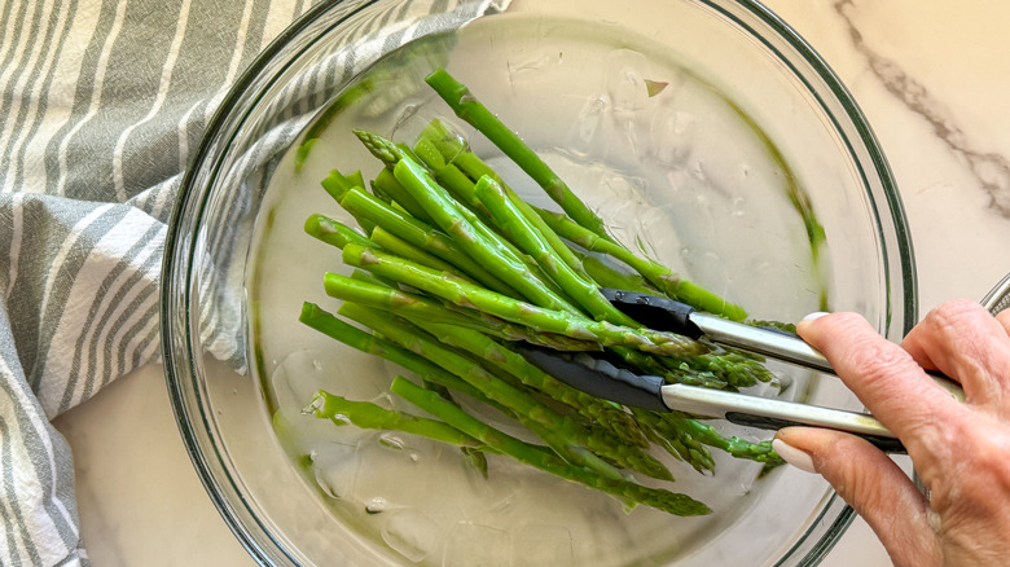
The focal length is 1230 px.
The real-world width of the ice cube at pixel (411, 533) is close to two centimetres.
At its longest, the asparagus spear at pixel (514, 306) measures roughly twelve centimetres.
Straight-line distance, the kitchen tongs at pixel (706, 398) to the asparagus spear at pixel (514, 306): seven centimetres.
